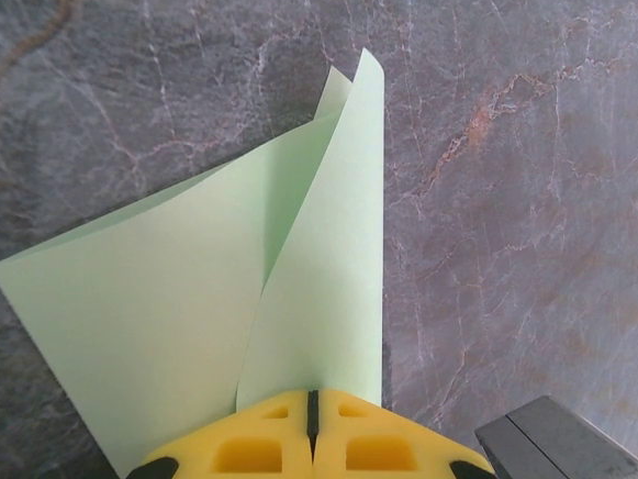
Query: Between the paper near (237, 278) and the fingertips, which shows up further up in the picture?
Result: the paper near (237, 278)
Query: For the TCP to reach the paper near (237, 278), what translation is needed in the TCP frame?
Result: 0.5 inches left, 1.3 inches up, 0.0 inches back
